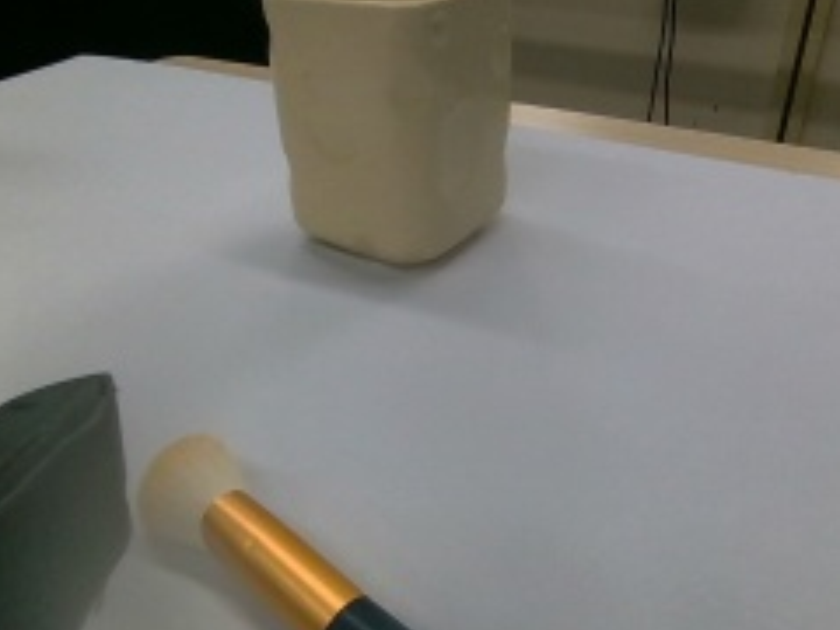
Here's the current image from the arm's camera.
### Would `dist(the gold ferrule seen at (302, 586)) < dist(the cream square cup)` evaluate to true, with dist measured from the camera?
yes

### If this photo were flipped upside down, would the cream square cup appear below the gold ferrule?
yes

